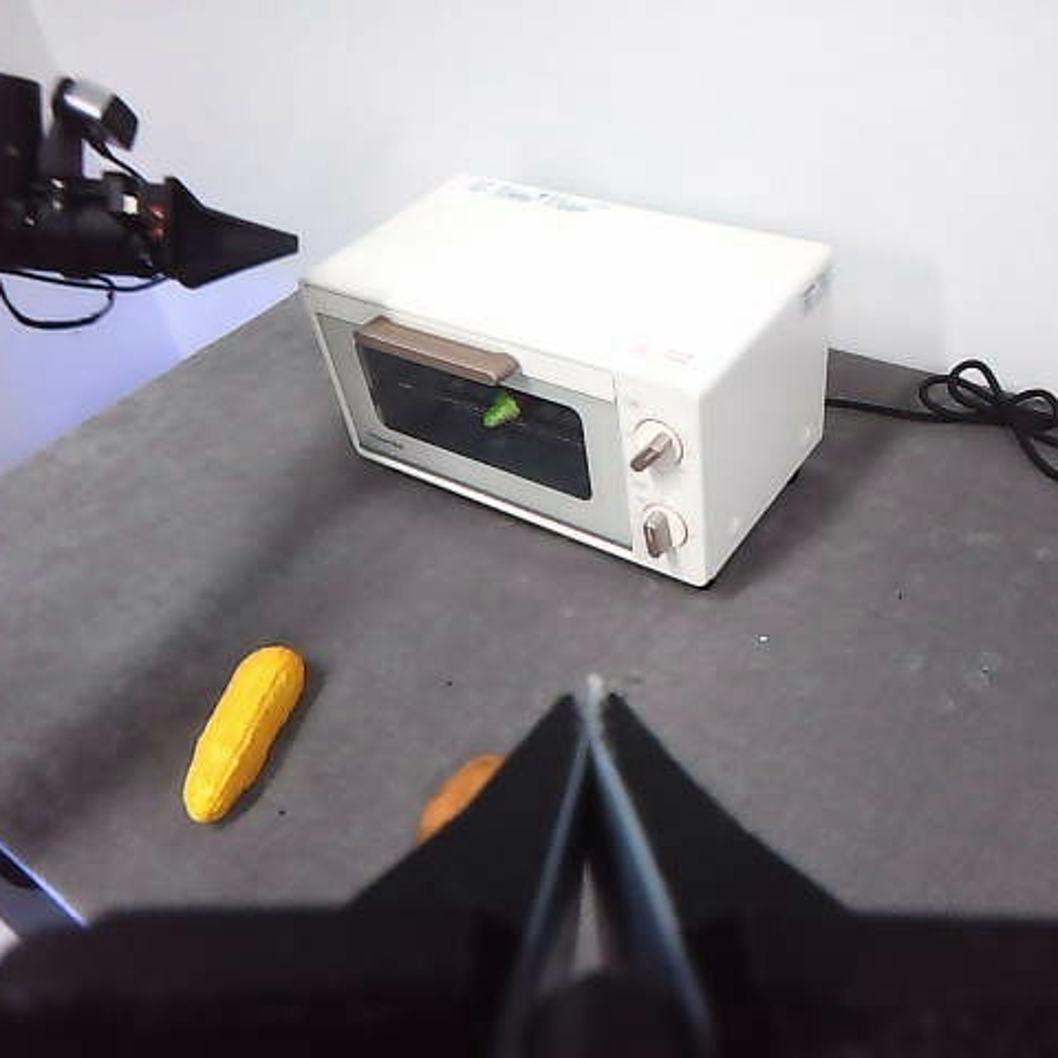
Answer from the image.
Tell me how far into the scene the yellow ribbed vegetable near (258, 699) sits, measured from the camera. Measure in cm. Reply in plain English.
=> The yellow ribbed vegetable near (258, 699) lies at roughly 67.8 centimeters from the camera.
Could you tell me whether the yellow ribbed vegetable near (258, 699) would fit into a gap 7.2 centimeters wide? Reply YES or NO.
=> YES
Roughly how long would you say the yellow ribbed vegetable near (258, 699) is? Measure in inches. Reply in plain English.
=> The real-world length of the yellow ribbed vegetable near (258, 699) comes to approximately 5.0 inches.
